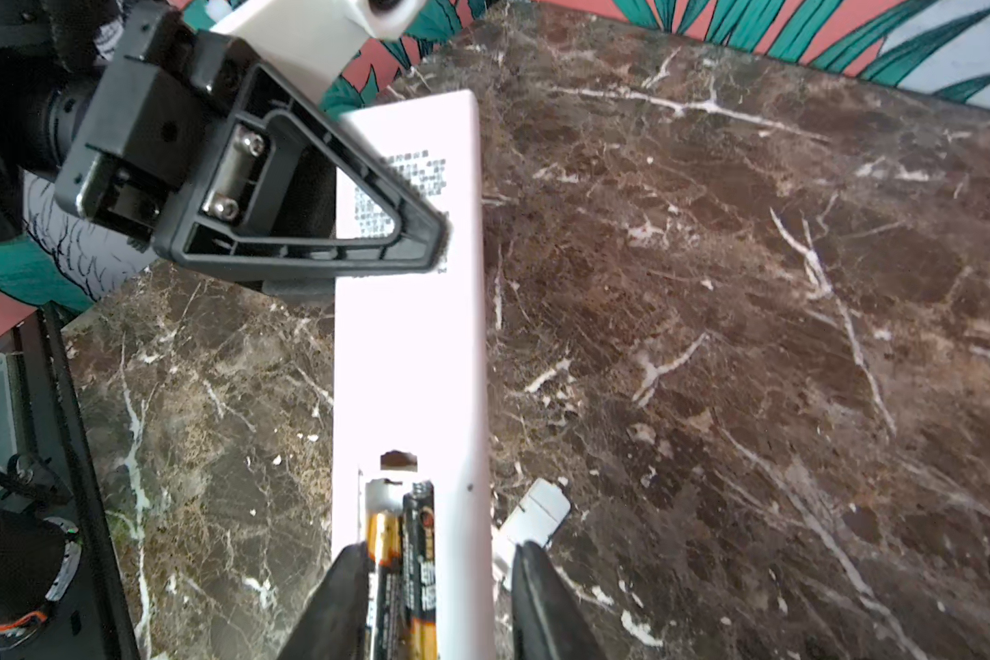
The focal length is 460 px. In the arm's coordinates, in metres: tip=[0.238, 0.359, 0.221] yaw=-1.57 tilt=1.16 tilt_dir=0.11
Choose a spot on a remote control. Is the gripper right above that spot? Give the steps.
Remote control: pixel (409, 362)
Where the gripper would land: (468, 600)
Gap right in the image ≈ -0.010 m
Gap up in the image ≈ 0.055 m
Image right, in the arm's axes = (cos(yaw), sin(yaw)) = (cos(-1.57), sin(-1.57)) = (0.001, -1.000)
Image up, in the arm's axes = (-sin(yaw), cos(yaw)) = (1.000, 0.001)
Move = gap right × image right + gap up × image up = -0.010 × (0.001, -1.000) + 0.055 × (1.000, 0.001) = (0.055, 0.010) m
New position = tip + move = (0.238, 0.359) + (0.055, 0.010) = (0.293, 0.369) m
Length of the move = √(0.055² + 0.010²) = 0.056 m
Lined up (within 0.02 m)? 0.056 ≥ 0.02, so no
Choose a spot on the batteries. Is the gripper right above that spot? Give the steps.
Batteries: pixel (419, 555)
Where the gripper would land: (468, 600)
Gap right in the image ≈ -0.013 m
Gap up in the image ≈ 0.011 m
Image right, in the arm's axes = (cos(yaw), sin(yaw)) = (cos(-1.57), sin(-1.57)) = (0.001, -1.000)
Image up, in the arm's axes = (-sin(yaw), cos(yaw)) = (1.000, 0.001)
Move = gap right × image right + gap up × image up = -0.013 × (0.001, -1.000) + 0.011 × (1.000, 0.001) = (0.011, 0.013) m
New position = tip + move = (0.238, 0.359) + (0.011, 0.013) = (0.249, 0.372) m
Length of the move = √(0.011² + 0.013²) = 0.017 m
Lined up (within 0.02 m)? 0.017 < 0.02, so yes
